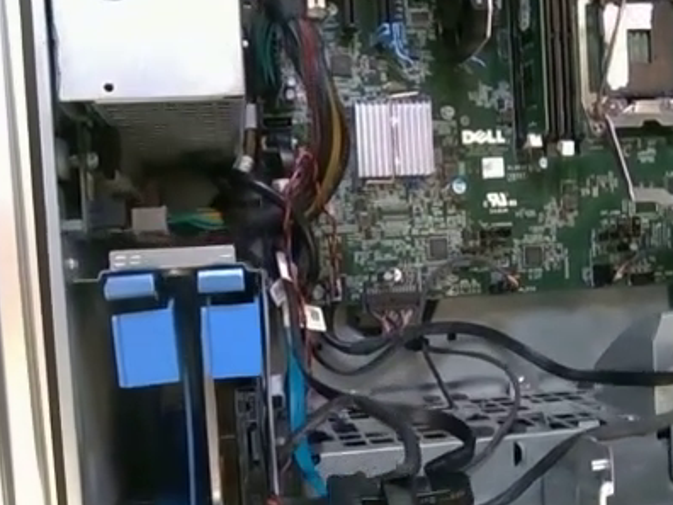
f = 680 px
Figure out whether pixel (x=197, y=266) or pixel (x=565, y=490) is nearer the camera.

Pixel (x=197, y=266).

Distance of the spot at pixel (x=145, y=347) from the lens?

235 millimeters.

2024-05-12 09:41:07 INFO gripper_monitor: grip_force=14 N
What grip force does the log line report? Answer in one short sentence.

The log line reports a grip force of 14 N.

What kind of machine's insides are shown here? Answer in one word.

Computer

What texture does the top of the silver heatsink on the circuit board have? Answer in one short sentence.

It has a ridged texture made of parallel fins.

Does pixel (x=281, y=488) appear deeper in the image than pixel (x=418, y=169)?

No.

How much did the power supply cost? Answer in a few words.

Can't tell from the photo.

what is distance between the spot at pixel (x=145, y=347) and pixel (x=197, y=266)

34 millimeters.

